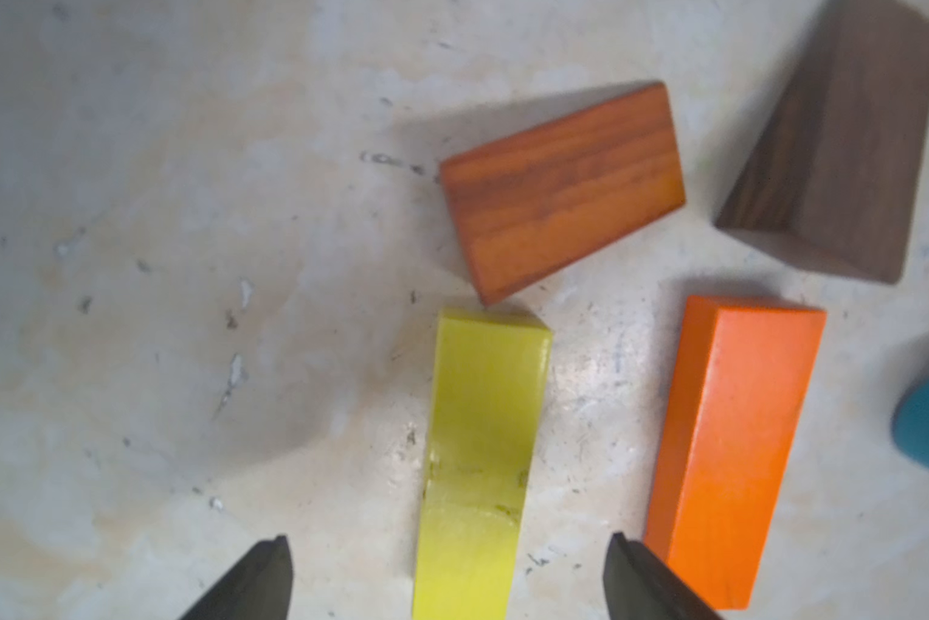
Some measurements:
If this shot were printed on clear film and looked at from the front, would the yellow bar at pixel 480,465 appear on the right or left of the dark brown wedge at pixel 849,136?
=> left
Shifting the orange bar at pixel 734,446 which way, left or right in the camera view, would widen the horizontal gap between it and the yellow bar at pixel 480,465?
=> right
Of the two ends of the x-interval covering the reddish-brown wedge at pixel 560,190 and the dark brown wedge at pixel 849,136, which, right or left, is set by the dark brown wedge at pixel 849,136?
=> right
Which side of the frame should the arm head for if it wants to avoid the orange bar at pixel 734,446: left or right?
=> left
